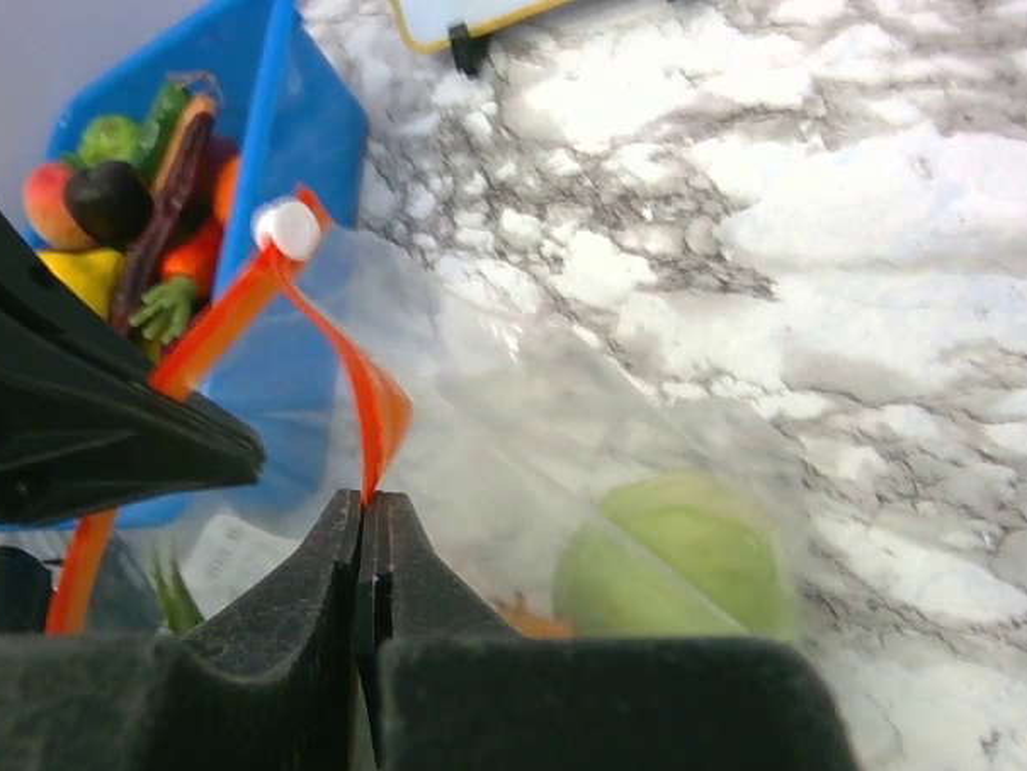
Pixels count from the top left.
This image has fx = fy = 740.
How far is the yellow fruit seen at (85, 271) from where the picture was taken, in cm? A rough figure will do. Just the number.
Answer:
53
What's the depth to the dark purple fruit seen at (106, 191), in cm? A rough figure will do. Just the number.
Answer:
54
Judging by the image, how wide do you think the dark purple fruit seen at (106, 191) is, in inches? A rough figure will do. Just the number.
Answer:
2
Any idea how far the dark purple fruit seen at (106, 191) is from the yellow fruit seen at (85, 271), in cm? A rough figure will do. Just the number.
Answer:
6
